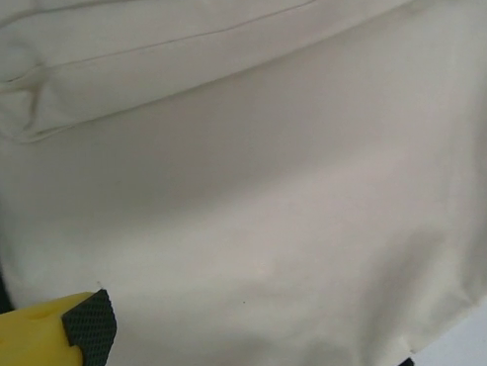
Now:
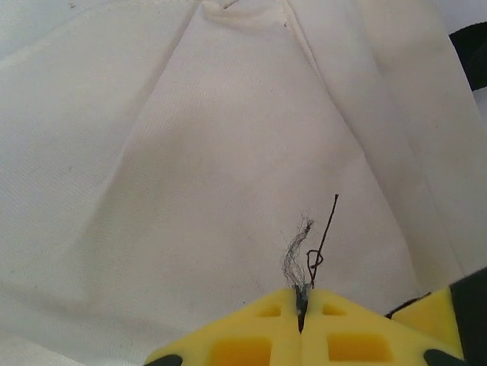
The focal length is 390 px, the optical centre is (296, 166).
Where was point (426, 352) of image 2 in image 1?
on the gripper
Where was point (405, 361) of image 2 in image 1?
on the gripper
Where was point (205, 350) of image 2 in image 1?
on the gripper
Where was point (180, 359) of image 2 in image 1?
on the gripper
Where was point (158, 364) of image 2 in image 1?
on the gripper
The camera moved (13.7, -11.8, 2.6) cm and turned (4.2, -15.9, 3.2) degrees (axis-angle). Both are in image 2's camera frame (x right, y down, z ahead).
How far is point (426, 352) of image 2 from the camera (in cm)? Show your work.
Match in image 1: it moves with the camera, so can't triangulate
Estimated depth ≈ 6.3 cm
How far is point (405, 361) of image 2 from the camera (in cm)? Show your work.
Match in image 1: it moves with the camera, so can't triangulate
Estimated depth ≈ 6.1 cm
